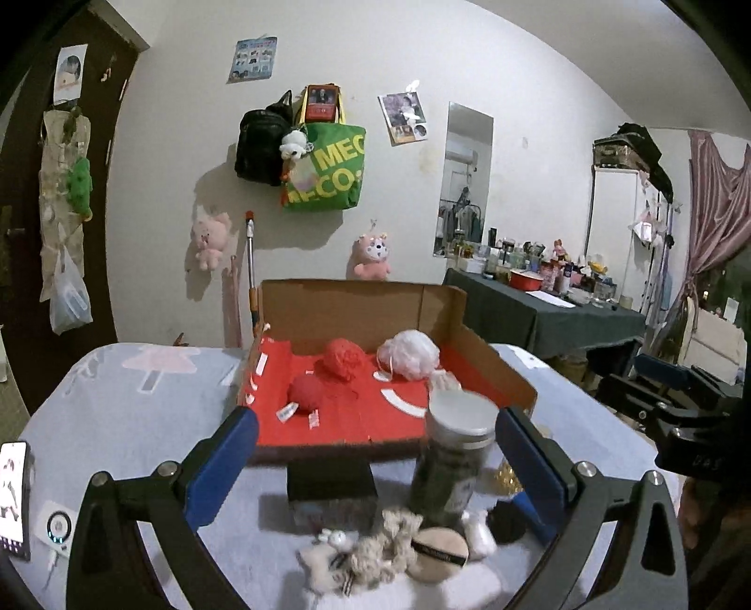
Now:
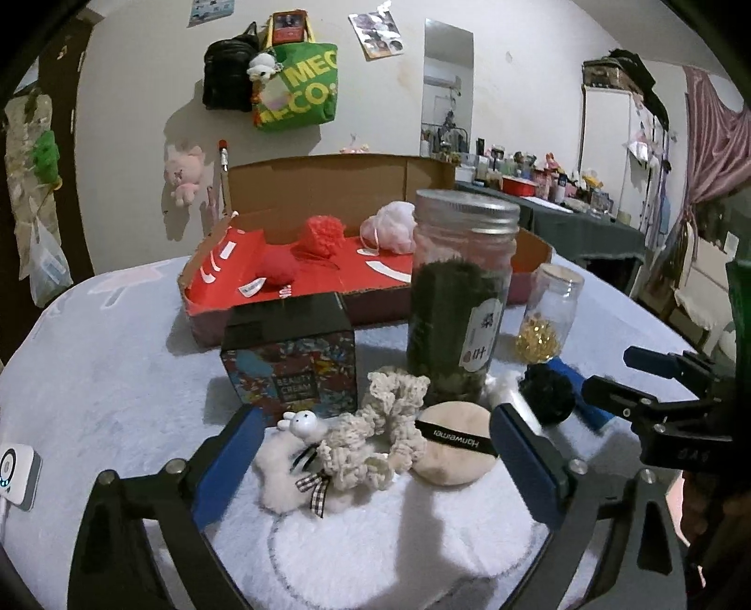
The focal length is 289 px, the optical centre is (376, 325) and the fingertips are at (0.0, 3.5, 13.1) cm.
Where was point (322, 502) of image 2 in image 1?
[349, 588]
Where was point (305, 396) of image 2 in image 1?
[338, 521]
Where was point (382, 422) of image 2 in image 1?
[389, 542]
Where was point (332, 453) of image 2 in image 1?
[358, 562]
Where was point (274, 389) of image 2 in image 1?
[319, 518]
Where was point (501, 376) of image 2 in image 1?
[474, 512]
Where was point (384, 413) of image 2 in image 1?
[391, 537]
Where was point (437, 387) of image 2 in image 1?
[428, 518]
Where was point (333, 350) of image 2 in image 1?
[362, 502]
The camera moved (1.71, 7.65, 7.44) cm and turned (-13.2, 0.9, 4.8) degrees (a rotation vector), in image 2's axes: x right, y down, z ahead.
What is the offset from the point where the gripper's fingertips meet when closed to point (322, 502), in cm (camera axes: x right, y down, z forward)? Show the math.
In image 1: (349, 588)
Lens distortion: too large to triangulate
Estimated depth ≈ 11.4 cm
Right of the camera ≈ -2.5 cm
Down from the camera ≈ 8.2 cm
Offset = (right, down, depth) - fingertips = (-2.5, 8.2, 11.4) - (0.0, 3.5, 13.1) = (-2.5, 4.7, -1.7) cm
Between the fingers? no
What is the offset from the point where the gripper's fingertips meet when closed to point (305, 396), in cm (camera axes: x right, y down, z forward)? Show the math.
In image 1: (338, 521)
Lens distortion: large, but it has little effect on this depth
Corrected for the turn = (338, 521) rotated by (13.2, -0.9, -4.8) degrees = (350, 438)
Shift in x = 350 - 305 = 45 px
Pixels from centre = 350 - 376 = -26 px
Depth = (focal length · move right - pixels from centre · move ahead) / shift = (289 · 1.71 - (-26) · 7.44) / 45 = (494.19 - (-193.44)) / 45 = 687.63 / 45 = 15.3 cm
Right of the camera ≈ -3.9 cm
Down from the camera ≈ 3.9 cm
Offset = (right, down, depth) - fingertips = (-3.9, 3.9, 15.3) - (0.0, 3.5, 13.1) = (-3.9, 0.4, 2.2) cm
Between the fingers? no
